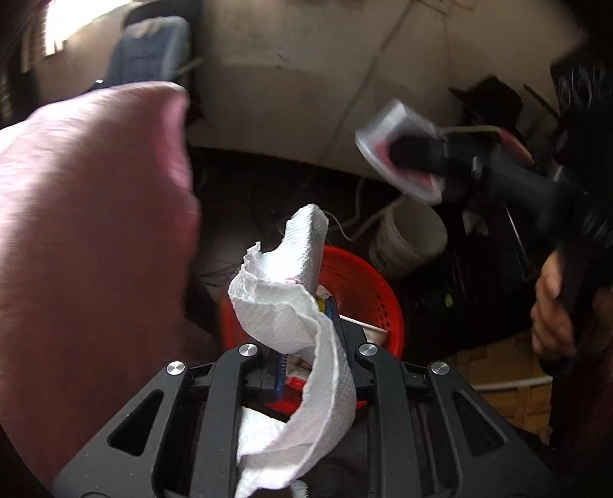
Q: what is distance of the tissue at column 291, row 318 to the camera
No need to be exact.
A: 3 inches
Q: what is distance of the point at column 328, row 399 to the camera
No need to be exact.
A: 2 inches
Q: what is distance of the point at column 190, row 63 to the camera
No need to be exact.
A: 20 inches
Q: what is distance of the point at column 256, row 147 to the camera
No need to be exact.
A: 39 inches
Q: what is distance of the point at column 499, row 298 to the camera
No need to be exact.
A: 19 inches
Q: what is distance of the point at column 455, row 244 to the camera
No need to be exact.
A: 27 inches
